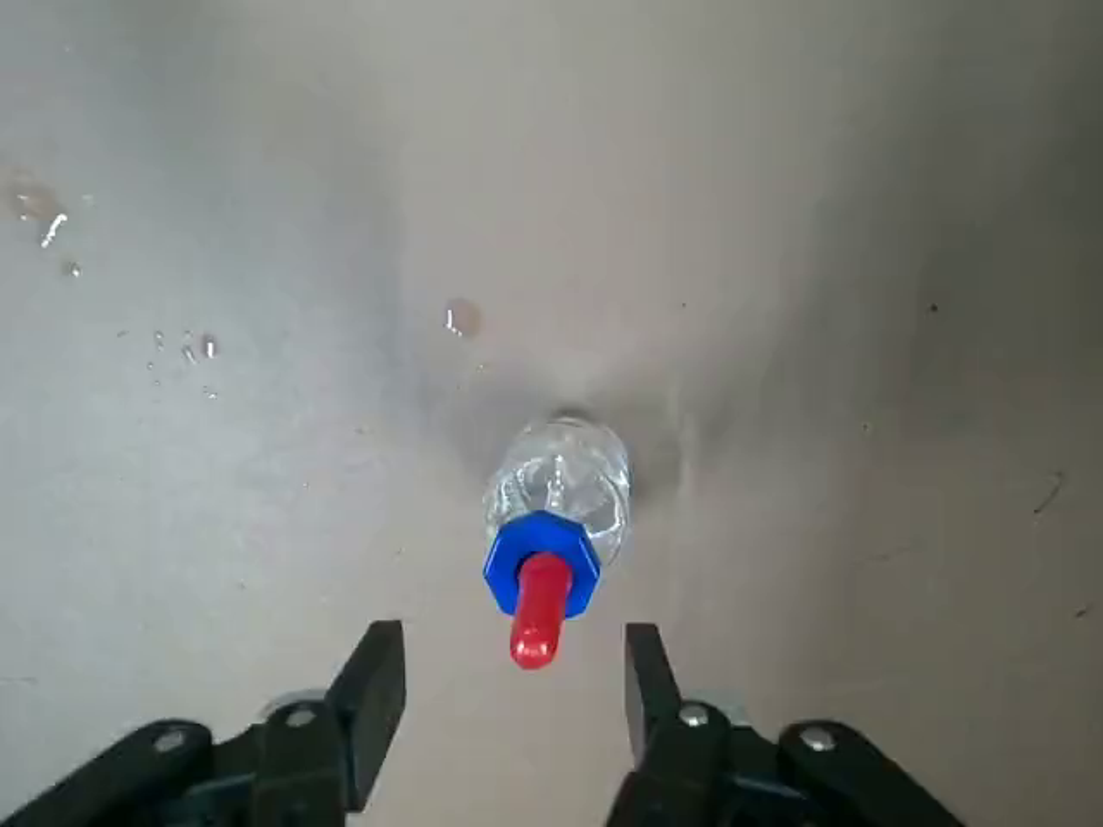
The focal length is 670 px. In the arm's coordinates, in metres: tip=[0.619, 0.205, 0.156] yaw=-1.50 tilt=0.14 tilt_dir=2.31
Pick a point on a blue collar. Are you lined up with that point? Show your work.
Blue collar: at (560, 533)
Going straight down, the gripper lands at: (534, 593)
Gap right in the picture: about 0.005 m
Gap up in the picture: about 0.010 m
Picture right, in the arm's axes = (cos(yaw), sin(yaw)) = (cos(-1.50), sin(-1.50)) = (0.071, -0.997)
Picture up, in the arm's axes = (-sin(yaw), cos(yaw)) = (0.997, 0.071)
Move = gap right * picture right + gap up * picture up = 0.005 * (0.071, -0.997) + 0.010 * (0.997, 0.071) = (0.010, -0.004) m
New position = tip + move = (0.619, 0.205) + (0.010, -0.004) = (0.629, 0.201) m
Length of the move = sqrt(0.010^2 + (-0.004)^2) = 0.011 m
Lined up (within 0.02 m)? 0.011 < 0.02, so yes
